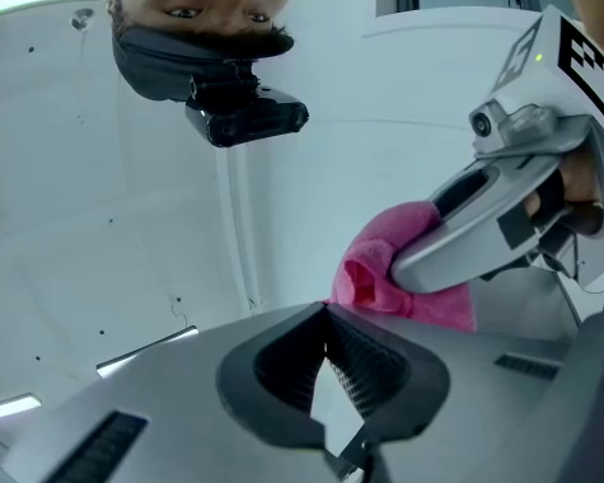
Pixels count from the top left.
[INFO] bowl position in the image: Bowl not found
